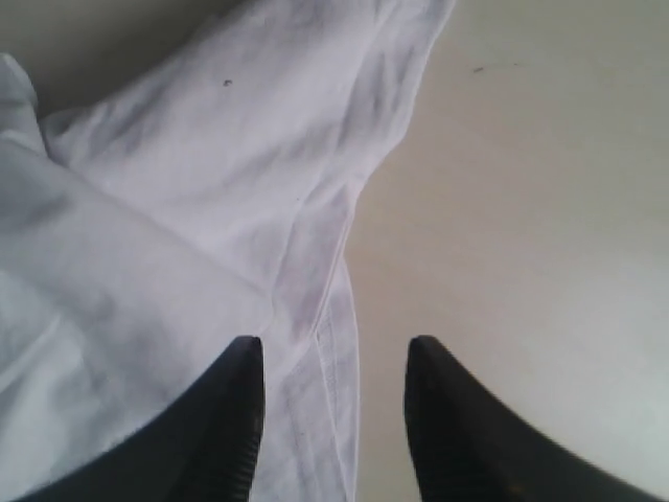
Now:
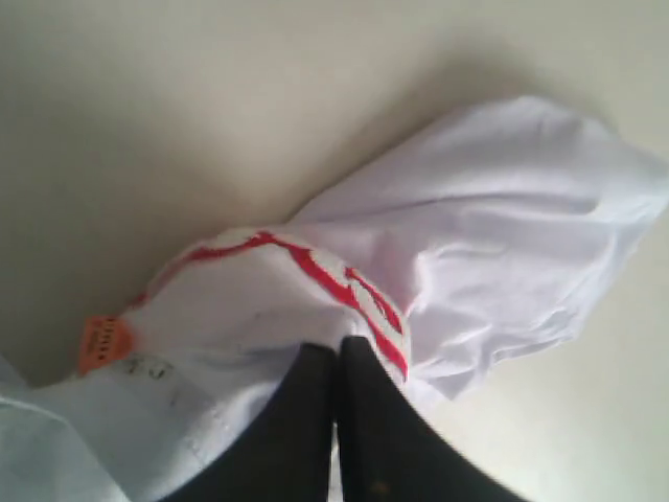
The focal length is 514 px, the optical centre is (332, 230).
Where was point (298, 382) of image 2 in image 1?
on the gripper
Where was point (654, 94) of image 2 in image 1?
out of view
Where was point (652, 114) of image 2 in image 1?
out of view
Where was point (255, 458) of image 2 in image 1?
on the gripper
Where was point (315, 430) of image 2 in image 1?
on the gripper
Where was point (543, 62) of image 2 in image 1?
out of view
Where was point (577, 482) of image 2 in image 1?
out of view
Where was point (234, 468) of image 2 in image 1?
on the gripper
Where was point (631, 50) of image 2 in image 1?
out of view
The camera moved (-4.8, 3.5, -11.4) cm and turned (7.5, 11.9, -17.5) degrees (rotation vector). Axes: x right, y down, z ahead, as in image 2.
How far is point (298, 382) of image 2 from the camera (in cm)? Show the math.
In image 1: it moves with the camera, so can't triangulate
Estimated depth ≈ 9.3 cm
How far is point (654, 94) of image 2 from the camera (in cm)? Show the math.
In image 1: out of view, so can't triangulate
Estimated depth ≈ 45.6 cm
